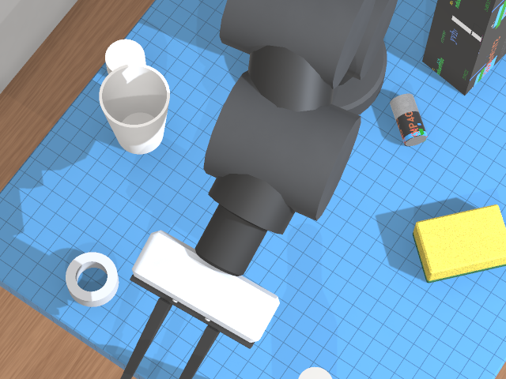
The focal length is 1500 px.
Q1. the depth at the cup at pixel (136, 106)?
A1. 1.58 m.

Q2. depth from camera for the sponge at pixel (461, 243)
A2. 1.51 m.

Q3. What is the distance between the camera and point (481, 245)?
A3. 1.51 m.

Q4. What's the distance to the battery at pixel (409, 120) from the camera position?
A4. 1.57 m.

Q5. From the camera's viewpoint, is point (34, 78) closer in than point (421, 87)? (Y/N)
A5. N.

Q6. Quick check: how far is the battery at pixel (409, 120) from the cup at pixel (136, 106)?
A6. 0.29 m.

